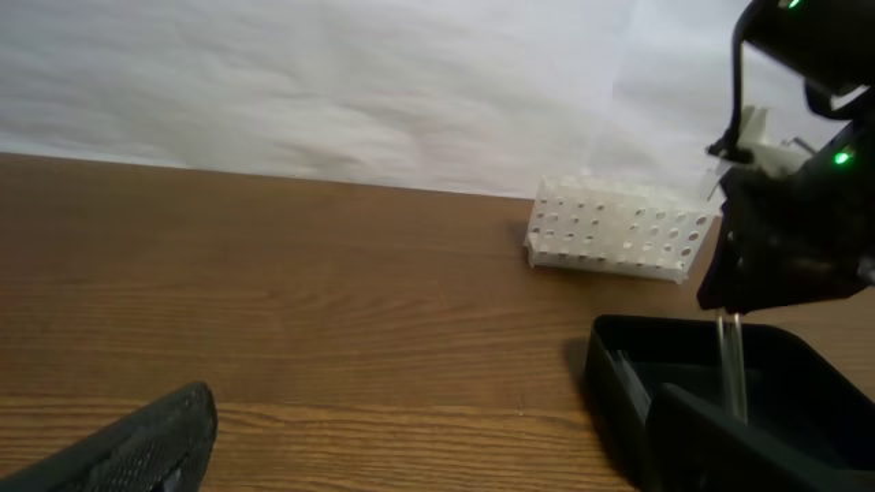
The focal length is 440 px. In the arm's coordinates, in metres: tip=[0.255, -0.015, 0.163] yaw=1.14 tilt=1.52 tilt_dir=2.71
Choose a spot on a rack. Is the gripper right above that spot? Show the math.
Rack: at (622, 228)
Spot straight below the gripper: below the picture
Offset right in the picture ≈ 0.213 m
Offset up in the picture ≈ 0.364 m
Picture right, in the arm's axes = (cos(yaw), sin(yaw)) = (cos(1.14), sin(1.14)) = (0.418, 0.909)
Picture up, in the arm's axes = (-sin(yaw), cos(yaw)) = (-0.909, 0.418)
Move = offset right × picture right + offset up × picture up = 0.213 × (0.418, 0.909) + 0.364 × (-0.909, 0.418) = (-0.242, 0.346) m
Target = tip + move = (0.255, -0.015) + (-0.242, 0.346) = (0.013, 0.331) m
Distance to move = √((-0.242)² + 0.346²) = 0.422 m
Lined up (within 0.02 m)? 0.422 ≥ 0.02, so no
